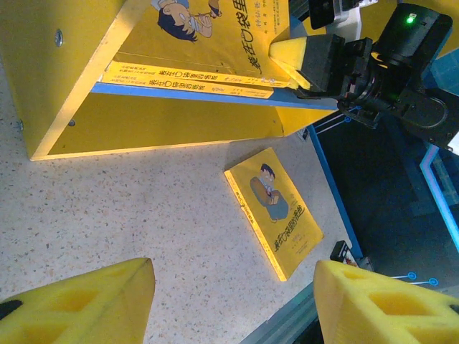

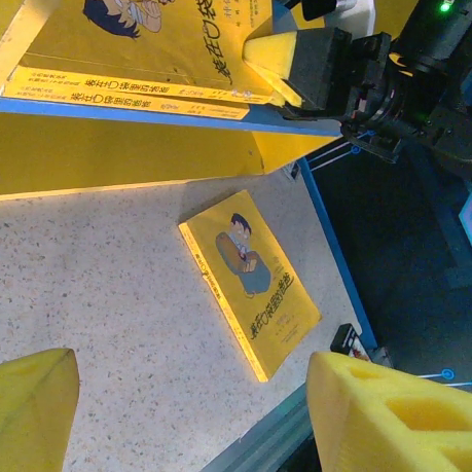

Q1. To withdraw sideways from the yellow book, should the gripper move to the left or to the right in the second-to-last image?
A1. right

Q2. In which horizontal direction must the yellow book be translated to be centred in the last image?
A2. right

